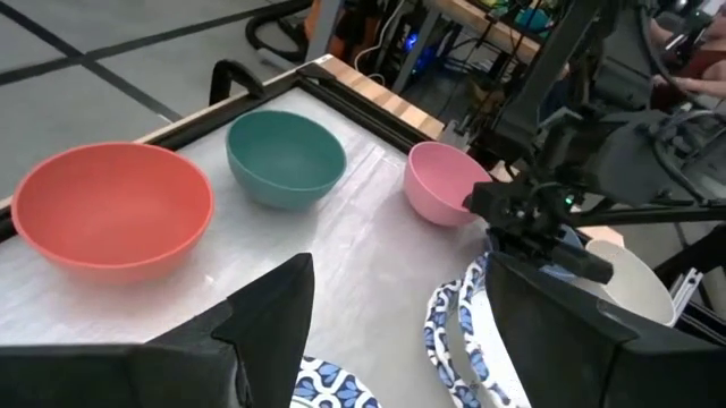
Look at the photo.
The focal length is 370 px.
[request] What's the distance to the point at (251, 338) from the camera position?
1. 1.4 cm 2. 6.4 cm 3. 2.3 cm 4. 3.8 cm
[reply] 2
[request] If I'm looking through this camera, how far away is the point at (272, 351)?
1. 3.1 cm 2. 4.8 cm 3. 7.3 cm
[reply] 3
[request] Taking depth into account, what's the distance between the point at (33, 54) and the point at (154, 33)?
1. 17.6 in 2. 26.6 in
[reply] 2
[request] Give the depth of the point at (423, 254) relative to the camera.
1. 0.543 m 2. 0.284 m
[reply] 1
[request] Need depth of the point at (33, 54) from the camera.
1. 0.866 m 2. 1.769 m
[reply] 2
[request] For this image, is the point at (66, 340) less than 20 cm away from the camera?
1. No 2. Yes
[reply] 1
